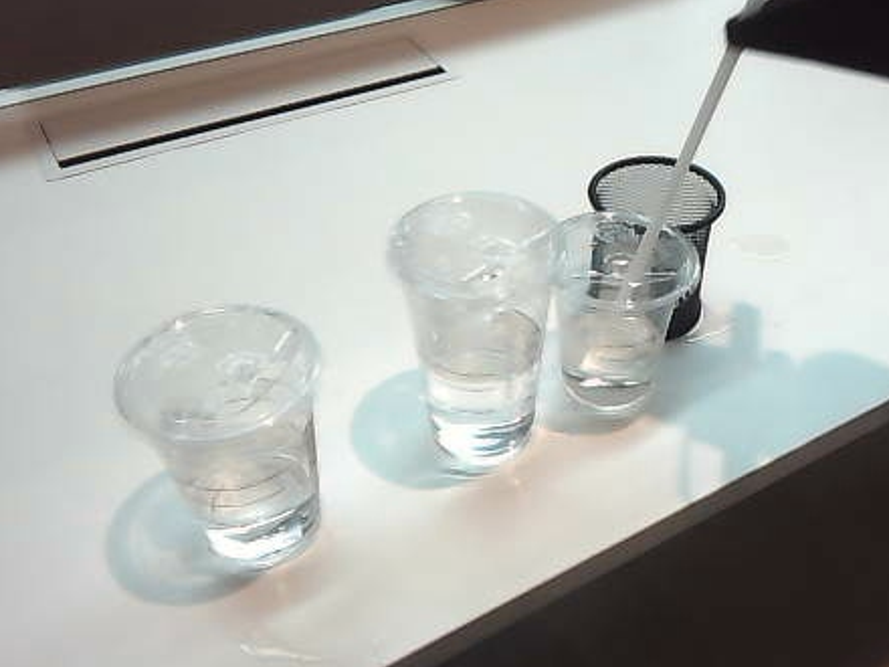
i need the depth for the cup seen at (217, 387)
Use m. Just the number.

0.443

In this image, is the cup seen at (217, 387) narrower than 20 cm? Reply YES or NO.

YES.

